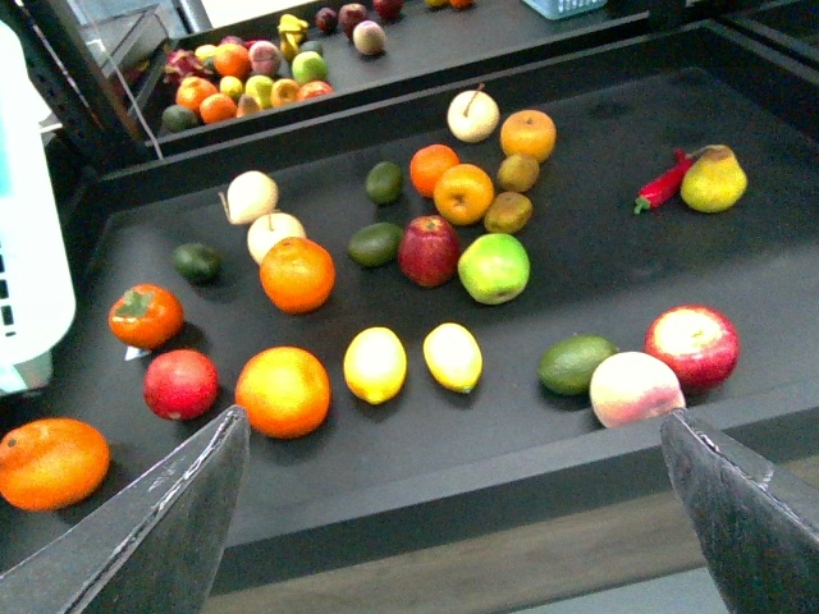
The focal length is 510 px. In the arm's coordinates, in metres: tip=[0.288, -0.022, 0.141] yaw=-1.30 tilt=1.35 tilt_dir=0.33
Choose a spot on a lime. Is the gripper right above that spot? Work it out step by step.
Lime: pixel (576, 365)
Spot straight below the gripper: below the image
Gap right in the image ≈ 0.083 m
Gap up in the image ≈ 0.275 m
Image right, in the arm's axes = (cos(yaw), sin(yaw)) = (cos(-1.30), sin(-1.30)) = (0.267, -0.964)
Image up, in the arm's axes = (-sin(yaw), cos(yaw)) = (0.964, 0.267)
Move = gap right × image right + gap up × image up = 0.083 × (0.267, -0.964) + 0.275 × (0.964, 0.267) = (0.287, -0.007) m
Goal = tip + move = (0.288, -0.022) + (0.287, -0.007) = (0.575, -0.029) m
Distance to move = √(0.287² + (-0.007)²) = 0.287 m
Lined up (within 0.02 m)? 0.287 ≥ 0.02, so no
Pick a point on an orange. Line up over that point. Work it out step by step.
Orange: pixel (283, 393)
Spot straight below the gripper: below the image
Gap right in the image ≈ -0.208 m
Gap up in the image ≈ 0.261 m
Image right, in the arm's axes = (cos(yaw), sin(yaw)) = (cos(-1.30), sin(-1.30)) = (0.267, -0.964)
Image up, in the arm's axes = (-sin(yaw), cos(yaw)) = (0.964, 0.267)
Move = gap right × image right + gap up × image up = -0.208 × (0.267, -0.964) + 0.261 × (0.964, 0.267) = (0.196, 0.270) m
Goal = tip + move = (0.288, -0.022) + (0.196, 0.270) = (0.484, 0.248) m
Distance to move = √(0.196² + 0.270²) = 0.334 m
Already lined up (within 0.02 m)? 0.334 ≥ 0.02, so no
